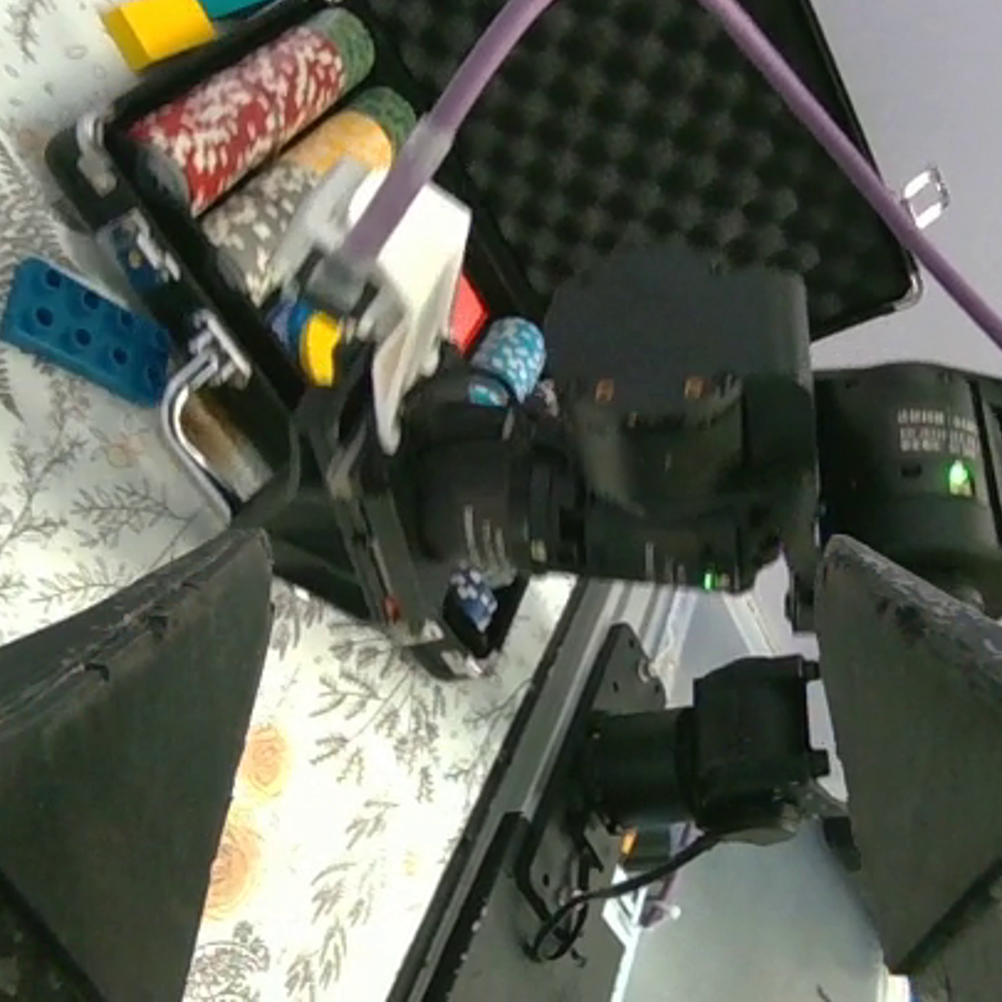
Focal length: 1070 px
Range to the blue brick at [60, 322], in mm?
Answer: approx. 385 mm
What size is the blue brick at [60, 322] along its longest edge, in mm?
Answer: approx. 64 mm
